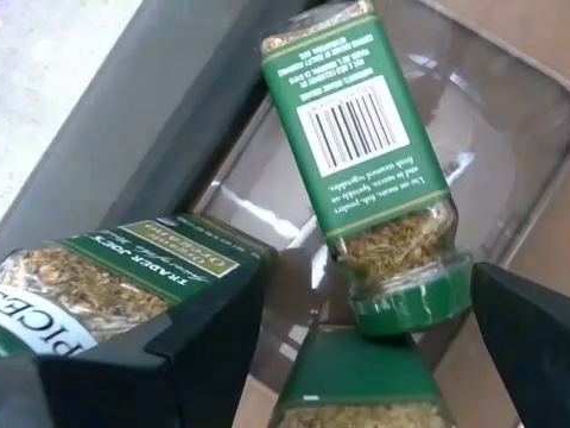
Q1. Which side edge, right or left, could the green-lidded jar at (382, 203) reach with the shorter sideways trip?
A1. right

Q2. Is the strip of image to the left of the green-lidded jar wider than the strip to its right?
A2. yes

